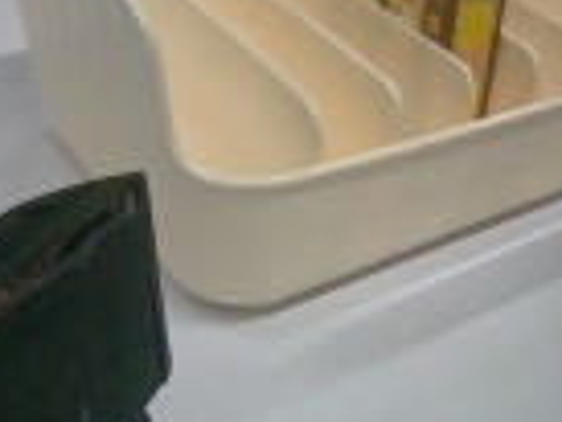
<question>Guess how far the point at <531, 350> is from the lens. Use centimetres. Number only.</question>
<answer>24.7</answer>
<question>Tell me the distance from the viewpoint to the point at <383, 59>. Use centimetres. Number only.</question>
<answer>27.4</answer>
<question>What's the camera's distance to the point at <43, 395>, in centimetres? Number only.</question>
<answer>7.1</answer>
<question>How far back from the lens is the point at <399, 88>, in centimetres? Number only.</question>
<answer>26.6</answer>
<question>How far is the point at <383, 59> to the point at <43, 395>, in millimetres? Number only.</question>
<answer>216</answer>
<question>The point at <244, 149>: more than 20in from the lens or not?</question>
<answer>No.</answer>
